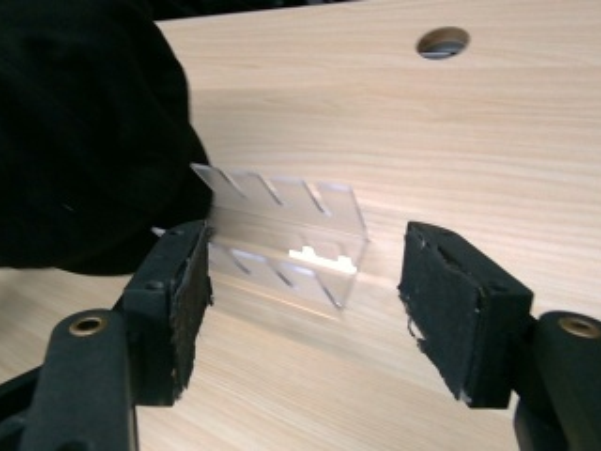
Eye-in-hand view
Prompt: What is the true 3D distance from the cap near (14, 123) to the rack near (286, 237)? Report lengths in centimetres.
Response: It's about 21.6 centimetres.

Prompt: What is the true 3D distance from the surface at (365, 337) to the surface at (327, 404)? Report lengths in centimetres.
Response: It's about 5.3 centimetres.

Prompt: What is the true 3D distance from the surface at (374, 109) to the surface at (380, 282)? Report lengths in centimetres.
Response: It's about 18.1 centimetres.

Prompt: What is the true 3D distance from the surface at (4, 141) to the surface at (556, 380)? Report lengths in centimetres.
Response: It's about 25.8 centimetres.

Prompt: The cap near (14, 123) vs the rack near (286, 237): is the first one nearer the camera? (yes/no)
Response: yes

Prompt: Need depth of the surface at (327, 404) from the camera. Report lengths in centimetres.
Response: It's about 27.8 centimetres away.

